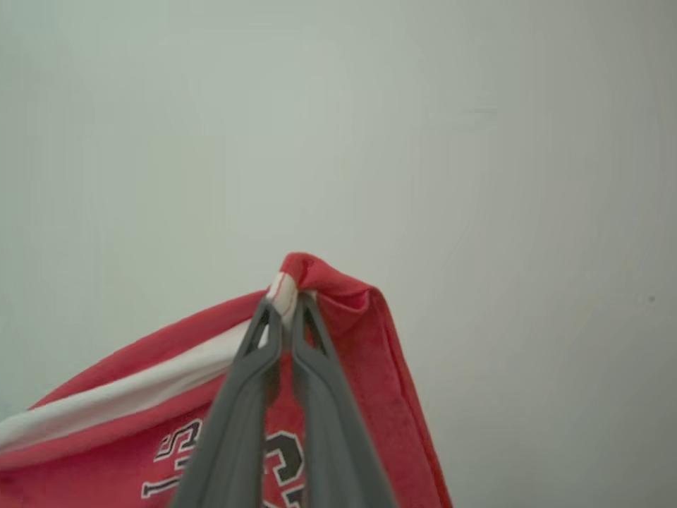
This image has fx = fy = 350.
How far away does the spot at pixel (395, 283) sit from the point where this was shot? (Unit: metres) Somewhere near 0.524 m.
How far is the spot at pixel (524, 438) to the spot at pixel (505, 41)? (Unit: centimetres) Around 52.2 cm.
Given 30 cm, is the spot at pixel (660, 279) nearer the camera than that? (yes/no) No
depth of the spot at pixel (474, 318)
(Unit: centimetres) Roughly 51.0 cm from the viewpoint.
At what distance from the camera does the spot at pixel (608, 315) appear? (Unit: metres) It's about 0.461 m away.
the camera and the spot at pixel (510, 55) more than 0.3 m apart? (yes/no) Yes
